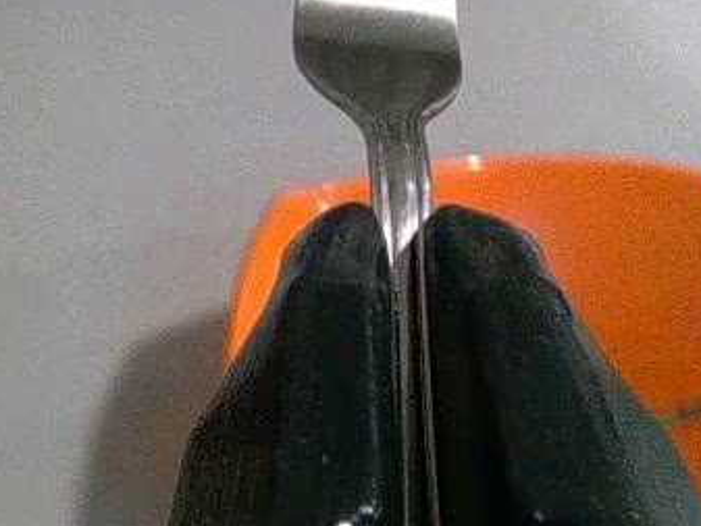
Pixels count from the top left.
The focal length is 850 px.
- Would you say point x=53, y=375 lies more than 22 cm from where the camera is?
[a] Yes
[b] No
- [a] Yes
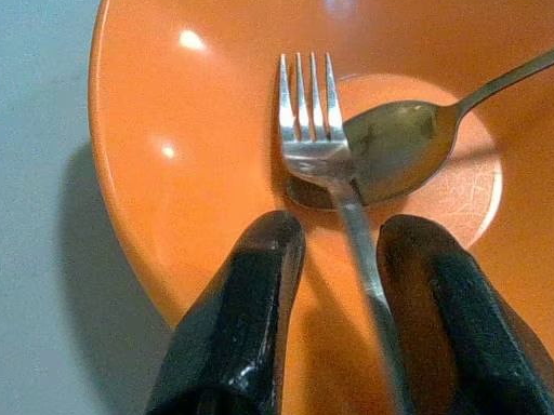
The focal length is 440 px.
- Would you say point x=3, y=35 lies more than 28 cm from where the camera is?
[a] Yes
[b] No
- [b] No
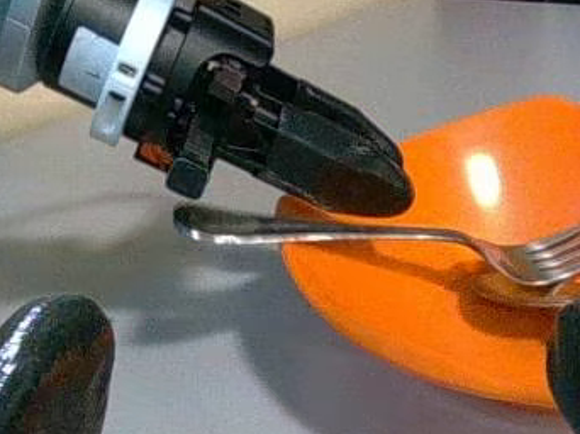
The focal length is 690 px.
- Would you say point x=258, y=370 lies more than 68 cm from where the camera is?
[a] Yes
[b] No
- [b] No
